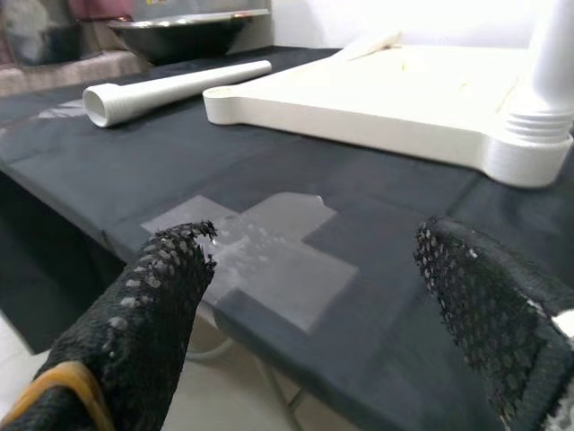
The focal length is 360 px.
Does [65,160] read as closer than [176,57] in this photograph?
Yes

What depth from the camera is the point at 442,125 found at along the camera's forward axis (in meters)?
0.290

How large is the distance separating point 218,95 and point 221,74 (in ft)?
0.574

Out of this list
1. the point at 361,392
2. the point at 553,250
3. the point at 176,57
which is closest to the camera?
the point at 361,392

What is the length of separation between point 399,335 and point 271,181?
0.169m

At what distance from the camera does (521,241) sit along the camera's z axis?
209mm

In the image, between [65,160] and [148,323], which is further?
[65,160]

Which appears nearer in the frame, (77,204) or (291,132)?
(77,204)

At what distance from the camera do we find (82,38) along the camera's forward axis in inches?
37.13

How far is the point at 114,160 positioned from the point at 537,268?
14.60 inches

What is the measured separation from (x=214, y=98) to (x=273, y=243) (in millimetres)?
273

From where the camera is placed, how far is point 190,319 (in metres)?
0.084

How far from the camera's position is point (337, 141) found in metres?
0.365

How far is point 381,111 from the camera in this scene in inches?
12.90

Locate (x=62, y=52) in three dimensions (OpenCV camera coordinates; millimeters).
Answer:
(-549, -394, 890)

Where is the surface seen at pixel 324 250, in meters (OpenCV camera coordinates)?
(0.023, 0.022, 0.216)

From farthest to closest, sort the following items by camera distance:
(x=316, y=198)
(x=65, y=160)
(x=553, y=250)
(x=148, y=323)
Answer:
(x=65, y=160), (x=316, y=198), (x=553, y=250), (x=148, y=323)

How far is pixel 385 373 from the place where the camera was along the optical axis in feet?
0.476

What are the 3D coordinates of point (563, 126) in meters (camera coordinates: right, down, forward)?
(0.184, -0.057, 0.237)

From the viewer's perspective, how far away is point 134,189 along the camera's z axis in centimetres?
30.2

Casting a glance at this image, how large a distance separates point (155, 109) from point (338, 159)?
321 mm

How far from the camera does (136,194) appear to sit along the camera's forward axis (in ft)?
0.964

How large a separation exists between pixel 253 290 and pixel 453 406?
102mm
